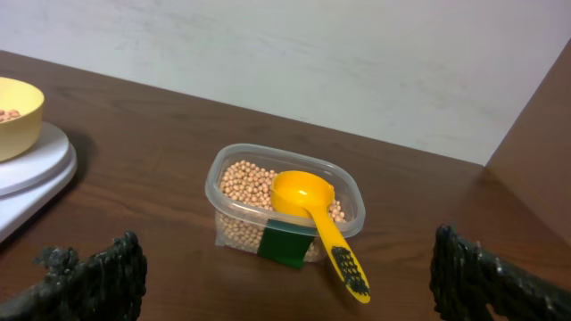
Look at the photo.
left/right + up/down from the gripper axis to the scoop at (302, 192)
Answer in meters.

right 0.019 m / down 0.086 m

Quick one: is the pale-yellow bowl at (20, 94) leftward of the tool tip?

yes

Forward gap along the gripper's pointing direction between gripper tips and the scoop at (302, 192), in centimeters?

18.9 cm

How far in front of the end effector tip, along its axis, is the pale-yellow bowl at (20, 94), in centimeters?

23.1 cm

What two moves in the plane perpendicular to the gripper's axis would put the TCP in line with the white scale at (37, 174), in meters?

left 0.233 m / down 0.055 m

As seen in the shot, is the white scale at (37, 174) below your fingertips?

no

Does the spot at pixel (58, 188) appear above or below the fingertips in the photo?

above

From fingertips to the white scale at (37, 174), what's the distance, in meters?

0.292 m

